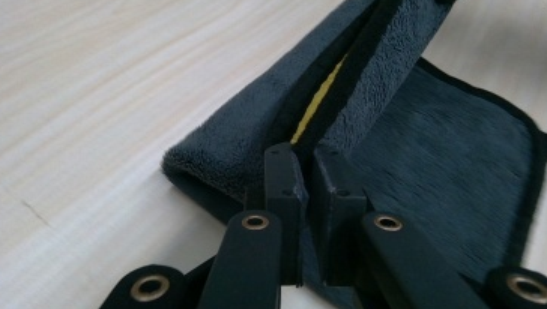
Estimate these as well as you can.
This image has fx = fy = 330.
Looking at this photo, what's the depth of pixel (107, 137)?
[A] 18.3 centimeters [B] 74.1 centimeters [C] 149.4 centimeters [D] 36.8 centimeters
[A]
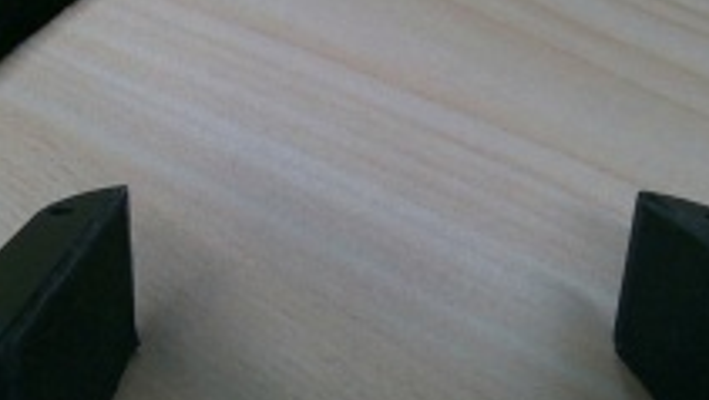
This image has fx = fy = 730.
Looking at this photo, what's the depth of pixel (166, 310)?
[A] 32.5 centimeters [B] 18.6 centimeters [C] 10.7 centimeters
[C]
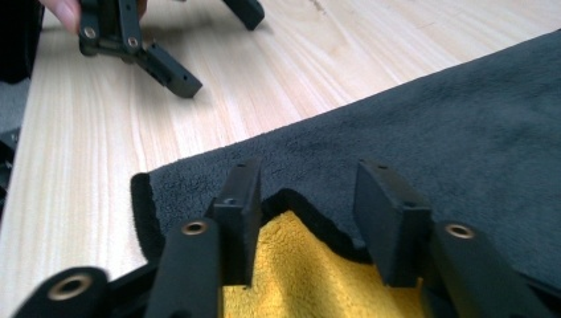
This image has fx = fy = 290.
Looking at this photo, what's the depth of pixel (537, 82)?
[A] 29.8 centimeters [B] 50.4 centimeters [C] 17.6 centimeters [D] 10.4 centimeters
[C]
